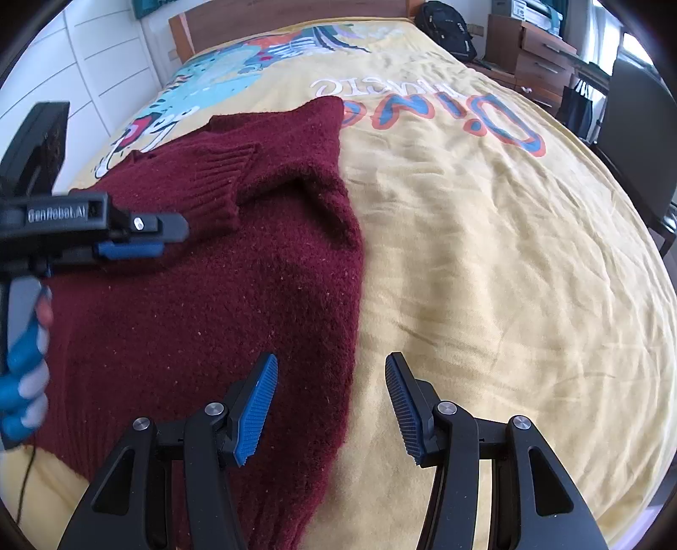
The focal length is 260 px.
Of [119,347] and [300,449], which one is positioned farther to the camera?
[119,347]

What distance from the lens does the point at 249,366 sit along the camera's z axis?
13.7cm

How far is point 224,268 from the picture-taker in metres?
0.168

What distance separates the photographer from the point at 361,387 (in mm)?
131

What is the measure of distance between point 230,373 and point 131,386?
8.7 cm

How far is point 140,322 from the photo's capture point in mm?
157

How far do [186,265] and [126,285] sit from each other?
0.071 meters

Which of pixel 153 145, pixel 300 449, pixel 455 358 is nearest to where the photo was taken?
pixel 300 449

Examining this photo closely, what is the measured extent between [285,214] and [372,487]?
0.183 metres

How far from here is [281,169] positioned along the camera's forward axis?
0.580 feet

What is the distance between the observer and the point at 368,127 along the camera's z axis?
26.3 centimetres

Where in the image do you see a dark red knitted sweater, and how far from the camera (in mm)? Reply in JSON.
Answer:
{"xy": [237, 296], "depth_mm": 157}

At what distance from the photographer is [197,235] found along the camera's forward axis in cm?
17.9

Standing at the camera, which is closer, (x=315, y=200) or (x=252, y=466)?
(x=252, y=466)

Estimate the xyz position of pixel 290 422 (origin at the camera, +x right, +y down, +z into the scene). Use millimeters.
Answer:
(-22, 68, 119)

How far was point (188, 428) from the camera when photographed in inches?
2.42

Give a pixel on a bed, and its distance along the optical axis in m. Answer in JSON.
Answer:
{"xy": [487, 262], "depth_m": 0.155}

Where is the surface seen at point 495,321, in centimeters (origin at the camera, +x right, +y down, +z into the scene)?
(9.8, 2.0, 13.7)

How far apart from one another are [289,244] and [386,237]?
6.5 centimetres
